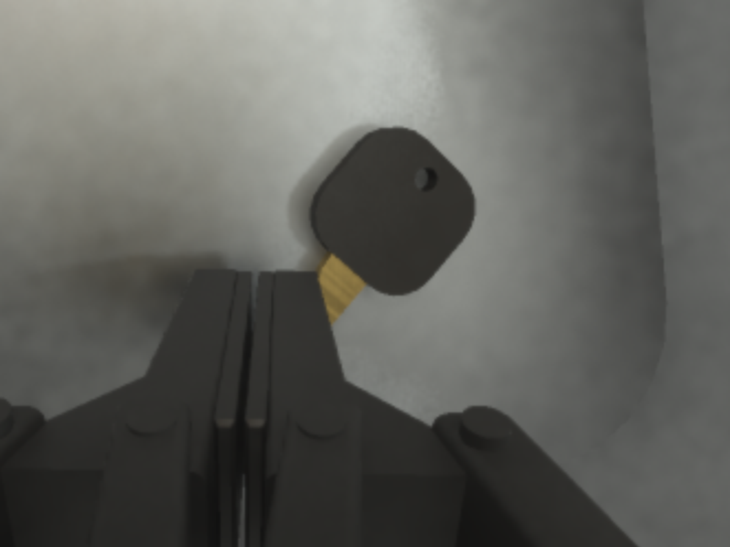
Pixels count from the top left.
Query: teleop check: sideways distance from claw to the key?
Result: right 2cm
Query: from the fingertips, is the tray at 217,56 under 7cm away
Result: yes
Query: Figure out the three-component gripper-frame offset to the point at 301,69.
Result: right 1cm, up 4cm, forward 2cm
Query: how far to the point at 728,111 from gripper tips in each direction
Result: right 8cm, up 3cm, forward 2cm
